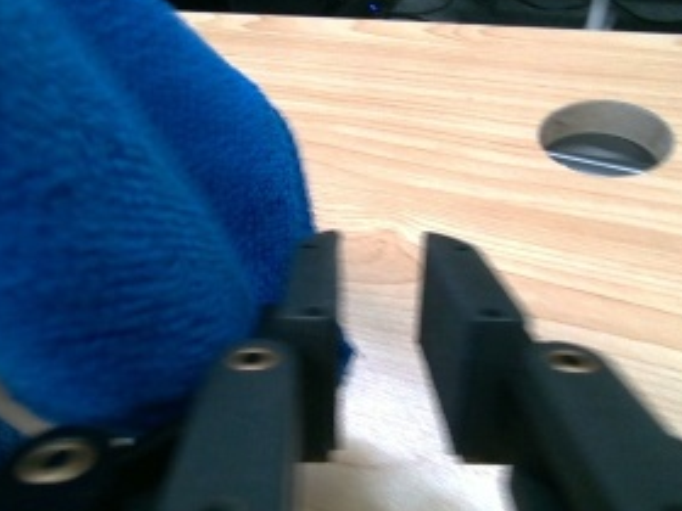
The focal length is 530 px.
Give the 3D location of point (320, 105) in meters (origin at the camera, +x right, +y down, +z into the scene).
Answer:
(-0.010, -0.075, 0.264)

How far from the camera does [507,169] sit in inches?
8.32

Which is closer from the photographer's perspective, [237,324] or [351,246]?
[237,324]

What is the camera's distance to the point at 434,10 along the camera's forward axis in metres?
1.653

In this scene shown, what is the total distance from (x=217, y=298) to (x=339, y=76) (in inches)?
8.73

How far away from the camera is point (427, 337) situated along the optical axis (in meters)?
0.096

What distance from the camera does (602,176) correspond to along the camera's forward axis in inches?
7.98

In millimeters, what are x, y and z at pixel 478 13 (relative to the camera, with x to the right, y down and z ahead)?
(413, -729, 1593)

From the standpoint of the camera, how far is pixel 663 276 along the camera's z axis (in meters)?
0.167

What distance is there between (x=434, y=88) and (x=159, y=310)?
20.9 cm

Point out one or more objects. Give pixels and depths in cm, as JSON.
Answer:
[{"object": "table", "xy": [675, 285], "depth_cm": 16.4}, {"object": "cloth", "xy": [66, 234], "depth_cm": 7.7}]

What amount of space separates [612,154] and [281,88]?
163 millimetres

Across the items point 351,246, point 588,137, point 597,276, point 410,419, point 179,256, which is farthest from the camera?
point 588,137

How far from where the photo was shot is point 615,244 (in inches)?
7.02

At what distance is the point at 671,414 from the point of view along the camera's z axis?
139mm

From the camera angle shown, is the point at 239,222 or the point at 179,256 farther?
the point at 239,222

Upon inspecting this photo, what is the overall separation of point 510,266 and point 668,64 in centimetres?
14.0

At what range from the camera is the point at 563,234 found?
0.185 meters
